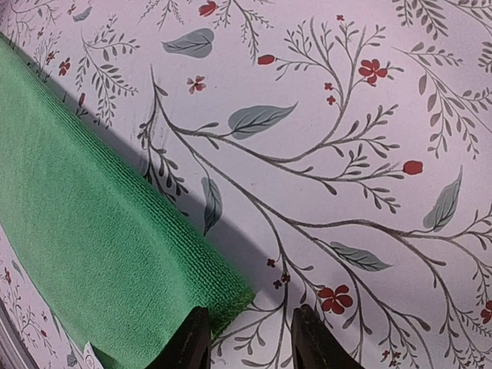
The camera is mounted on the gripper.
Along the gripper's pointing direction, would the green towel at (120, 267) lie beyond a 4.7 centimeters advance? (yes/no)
no
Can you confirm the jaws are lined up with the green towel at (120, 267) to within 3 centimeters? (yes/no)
no
